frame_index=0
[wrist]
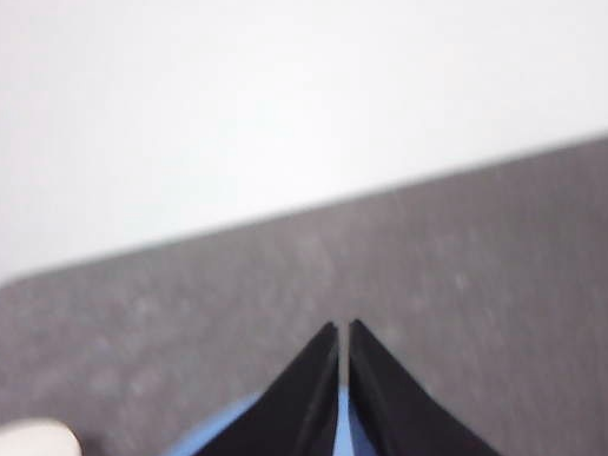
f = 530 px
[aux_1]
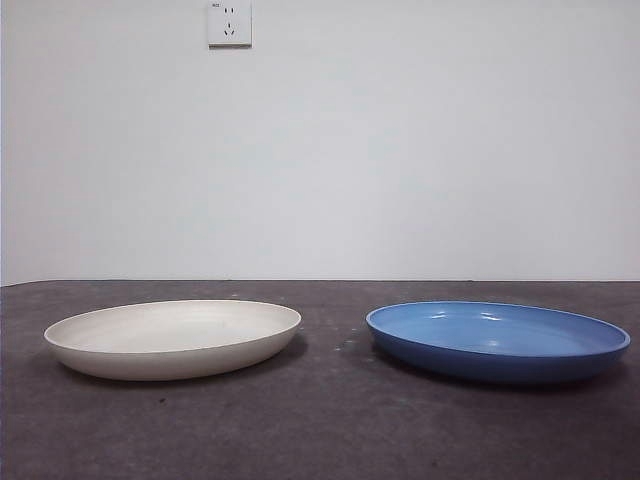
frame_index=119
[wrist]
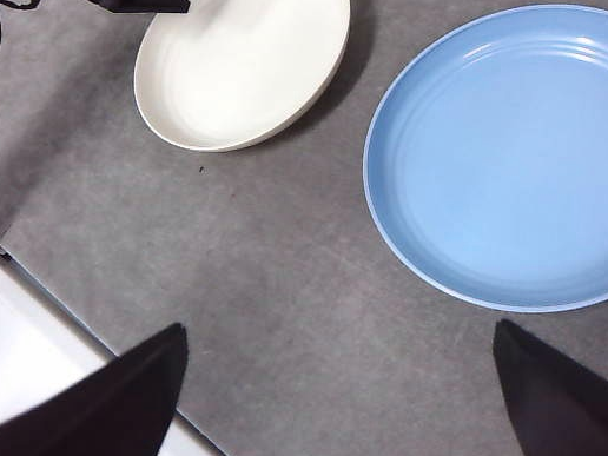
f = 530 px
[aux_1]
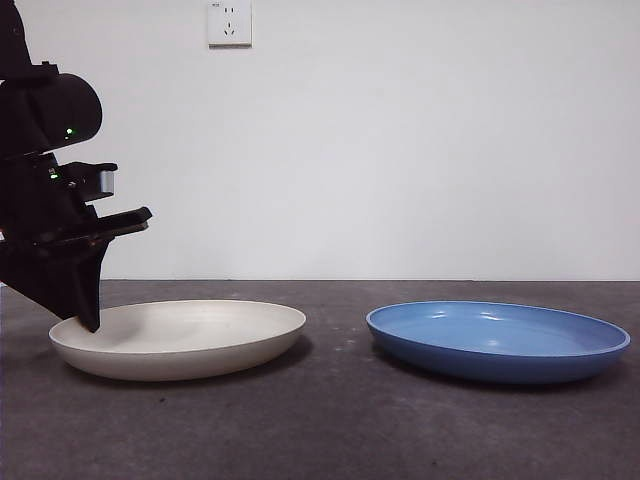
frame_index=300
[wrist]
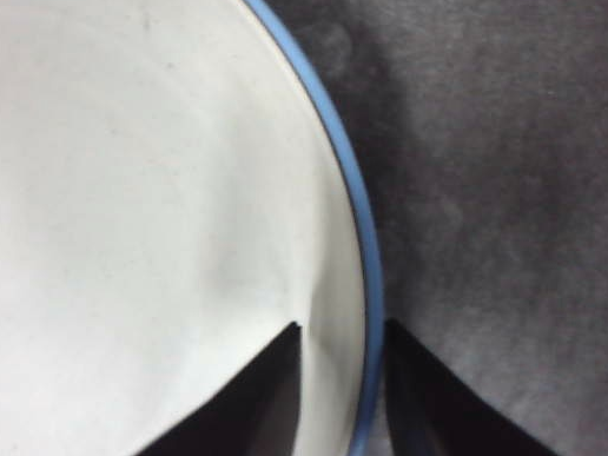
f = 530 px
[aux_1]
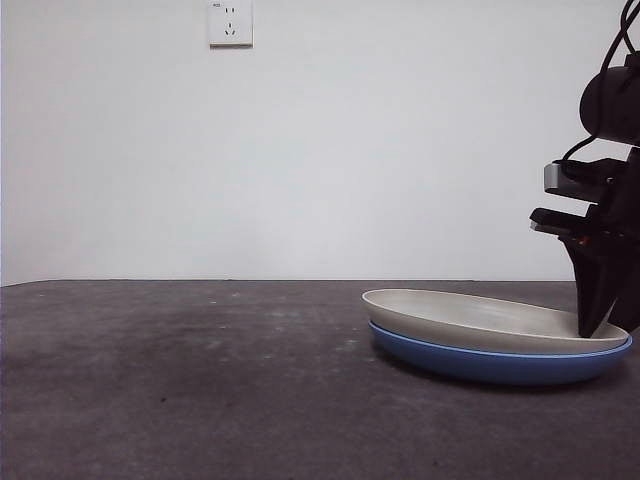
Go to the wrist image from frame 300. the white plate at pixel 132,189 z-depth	14.0 cm.
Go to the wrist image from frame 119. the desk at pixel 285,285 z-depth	37.1 cm.
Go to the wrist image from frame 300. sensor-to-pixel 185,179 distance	13.5 cm.
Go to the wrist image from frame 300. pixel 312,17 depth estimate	13.5 cm.
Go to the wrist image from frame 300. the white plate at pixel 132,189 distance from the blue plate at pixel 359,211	6.3 cm.
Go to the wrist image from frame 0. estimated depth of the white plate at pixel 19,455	48.3 cm.
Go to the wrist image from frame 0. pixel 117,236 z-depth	91.5 cm.
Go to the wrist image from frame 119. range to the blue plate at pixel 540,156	32.2 cm.
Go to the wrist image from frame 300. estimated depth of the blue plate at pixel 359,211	11.2 cm.
